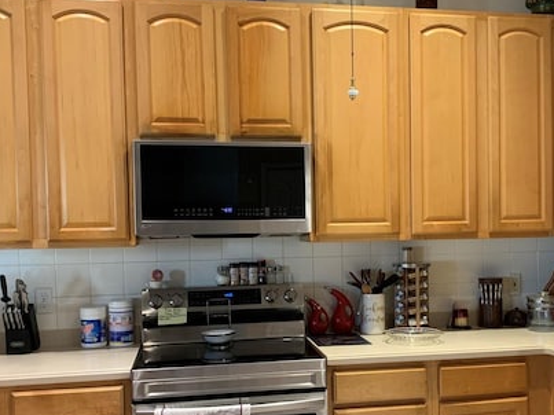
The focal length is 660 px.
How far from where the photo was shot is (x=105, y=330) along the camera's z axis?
2944mm

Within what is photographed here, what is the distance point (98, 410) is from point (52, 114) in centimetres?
118

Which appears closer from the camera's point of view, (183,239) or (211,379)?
(211,379)

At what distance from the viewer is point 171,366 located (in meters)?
2.46

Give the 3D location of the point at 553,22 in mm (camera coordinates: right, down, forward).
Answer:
(1277, -854, 3006)

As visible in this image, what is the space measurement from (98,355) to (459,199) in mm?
1703

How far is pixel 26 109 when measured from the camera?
2731 millimetres

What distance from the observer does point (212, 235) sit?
2.72 meters

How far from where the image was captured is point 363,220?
288cm

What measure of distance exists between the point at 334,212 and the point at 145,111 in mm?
893

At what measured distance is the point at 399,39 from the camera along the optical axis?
2.91m

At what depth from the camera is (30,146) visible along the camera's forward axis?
2733 mm

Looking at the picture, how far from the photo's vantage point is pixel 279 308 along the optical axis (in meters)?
2.92

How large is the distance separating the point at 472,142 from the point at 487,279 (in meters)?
0.73

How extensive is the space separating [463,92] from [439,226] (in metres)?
0.61

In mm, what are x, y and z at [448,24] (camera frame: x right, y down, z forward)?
(768, -817, 2935)

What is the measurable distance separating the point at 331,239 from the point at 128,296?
0.98 metres

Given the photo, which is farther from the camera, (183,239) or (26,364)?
(183,239)

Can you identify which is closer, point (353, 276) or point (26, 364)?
point (26, 364)

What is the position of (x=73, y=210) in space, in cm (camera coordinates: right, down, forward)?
(-82, 2, 273)

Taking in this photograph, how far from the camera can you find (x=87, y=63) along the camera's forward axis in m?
2.75
